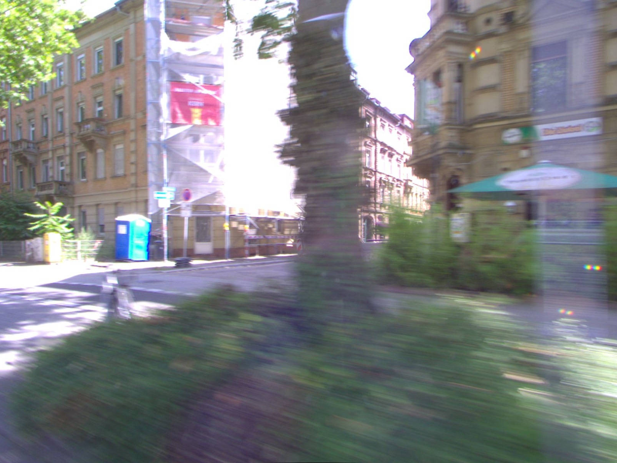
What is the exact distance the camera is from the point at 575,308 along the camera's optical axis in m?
7.02

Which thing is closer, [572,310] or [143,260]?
[572,310]

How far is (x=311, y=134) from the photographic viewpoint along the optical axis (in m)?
3.18

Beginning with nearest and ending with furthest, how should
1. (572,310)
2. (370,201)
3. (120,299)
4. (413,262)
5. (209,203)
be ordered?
1. (370,201)
2. (120,299)
3. (572,310)
4. (413,262)
5. (209,203)

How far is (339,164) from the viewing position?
10.1 feet

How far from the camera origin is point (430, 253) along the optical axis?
28.3ft

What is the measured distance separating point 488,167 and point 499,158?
1.44 ft

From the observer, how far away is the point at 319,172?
10.1ft

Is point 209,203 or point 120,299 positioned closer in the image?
point 120,299

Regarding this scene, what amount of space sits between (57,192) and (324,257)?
30.2 meters

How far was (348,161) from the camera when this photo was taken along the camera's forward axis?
10.2ft

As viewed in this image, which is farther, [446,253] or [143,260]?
[143,260]

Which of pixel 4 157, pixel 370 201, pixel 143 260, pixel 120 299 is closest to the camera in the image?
pixel 370 201

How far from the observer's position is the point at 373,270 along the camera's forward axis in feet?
10.2

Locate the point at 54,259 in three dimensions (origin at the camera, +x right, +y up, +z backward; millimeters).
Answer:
(-11222, -1194, -16837)

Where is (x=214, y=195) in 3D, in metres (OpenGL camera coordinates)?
(-5.59, 2.08, -22.62)

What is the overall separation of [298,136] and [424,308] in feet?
17.0

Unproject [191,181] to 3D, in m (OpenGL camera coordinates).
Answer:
(-6.49, 2.65, -21.11)

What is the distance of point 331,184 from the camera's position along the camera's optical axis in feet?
10.0

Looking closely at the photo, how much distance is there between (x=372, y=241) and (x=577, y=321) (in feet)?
16.3

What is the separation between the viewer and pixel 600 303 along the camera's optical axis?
695cm

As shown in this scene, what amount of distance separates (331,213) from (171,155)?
20.9m

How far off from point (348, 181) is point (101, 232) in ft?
91.7
